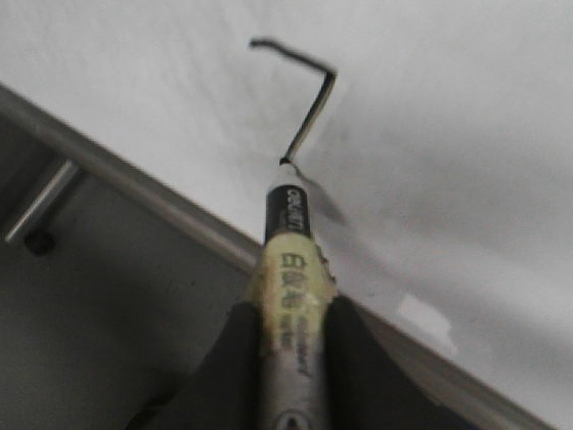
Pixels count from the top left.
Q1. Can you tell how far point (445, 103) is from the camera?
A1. 13.8 centimetres

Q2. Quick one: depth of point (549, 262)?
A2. 14.3 centimetres

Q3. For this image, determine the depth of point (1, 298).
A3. 120.3 centimetres

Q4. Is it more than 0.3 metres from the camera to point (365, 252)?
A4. No

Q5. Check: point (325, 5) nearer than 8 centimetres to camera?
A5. No

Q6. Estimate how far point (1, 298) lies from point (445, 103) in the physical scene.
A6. 130.5 centimetres

